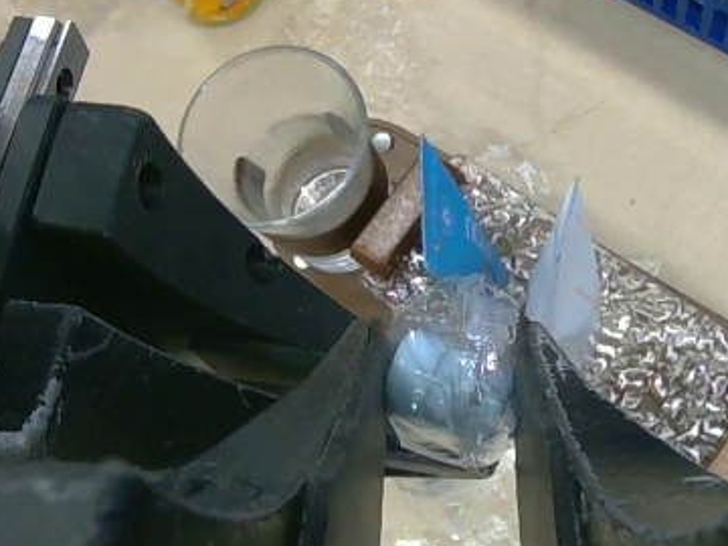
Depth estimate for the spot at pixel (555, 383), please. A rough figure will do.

11 centimeters

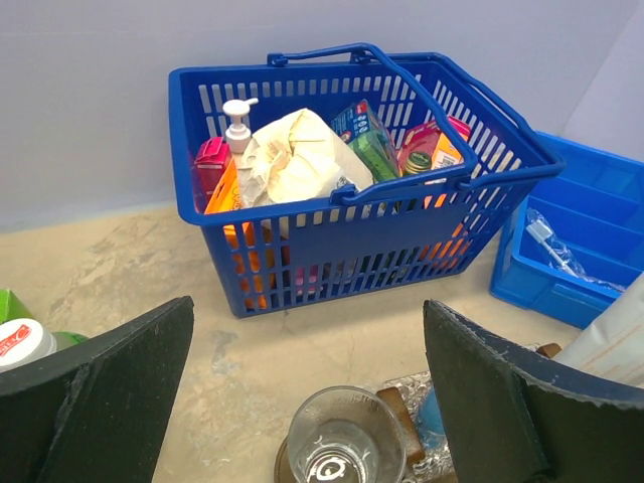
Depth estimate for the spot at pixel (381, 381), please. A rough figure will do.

44 centimeters

